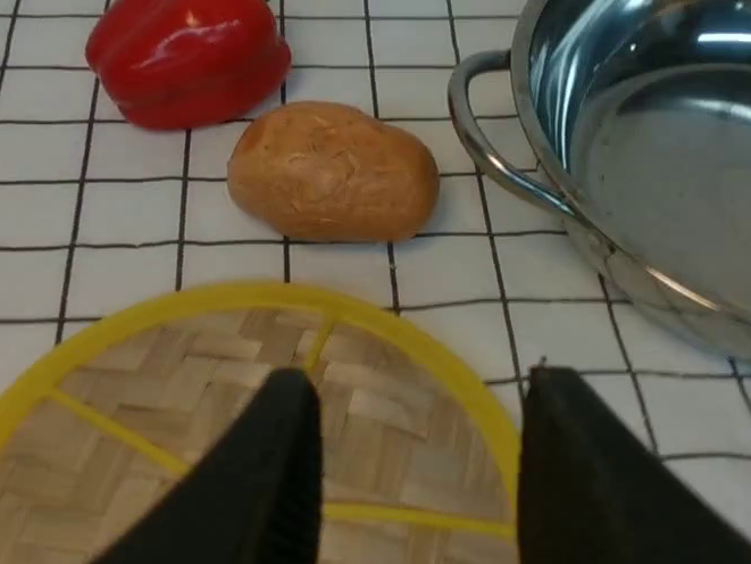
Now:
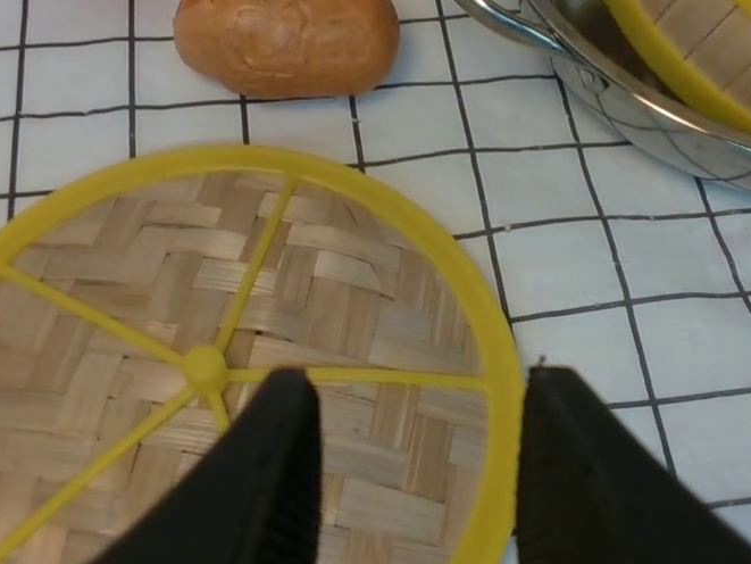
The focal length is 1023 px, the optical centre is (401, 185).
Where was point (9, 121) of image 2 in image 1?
[64, 249]
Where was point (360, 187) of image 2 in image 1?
[395, 329]
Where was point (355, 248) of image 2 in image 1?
[389, 388]
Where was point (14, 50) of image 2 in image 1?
[74, 183]
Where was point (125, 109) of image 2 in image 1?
[174, 244]
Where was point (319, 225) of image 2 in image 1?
[355, 364]
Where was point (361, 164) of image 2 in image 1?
[397, 308]
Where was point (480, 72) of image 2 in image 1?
[513, 225]
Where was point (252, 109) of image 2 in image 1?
[295, 250]
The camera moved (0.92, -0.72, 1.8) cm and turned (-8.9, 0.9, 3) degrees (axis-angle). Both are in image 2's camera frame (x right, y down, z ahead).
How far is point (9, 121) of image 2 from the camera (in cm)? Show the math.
Match in image 1: (64, 249)
Lens distortion: small
With the camera's turn undone = (64, 249) rotated by (8.9, -0.9, -3) degrees = (45, 108)
Parallax in x = 45 − 9 = 36 px
Pixels from centre = 45 − 401 = -356 px
Depth = (focal length × move right − pixels from centre × move ahead) ÷ parallax = (1023 × 0.92 − (-356) × 1.8) ÷ 36 = (941.16 − (-640.8)) ÷ 36 = 1581.96 ÷ 36 = 43.9 cm
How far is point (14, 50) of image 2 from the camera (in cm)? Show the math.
Match in image 1: (74, 183)
Lens distortion: small
With the camera's turn undone = (74, 183) rotated by (8.9, -0.9, -3) degrees = (49, 40)
Parallax in x = 49 − 14 = 35 px
Pixels from centre = 49 − 401 = -352 px
Depth = (focal length × move right − pixels from centre × move ahead) ÷ parallax = (1023 × 0.92 − (-352) × 1.8) ÷ 35 = (941.16 − (-633.6)) ÷ 35 = 1574.76 ÷ 35 = 45.0 cm
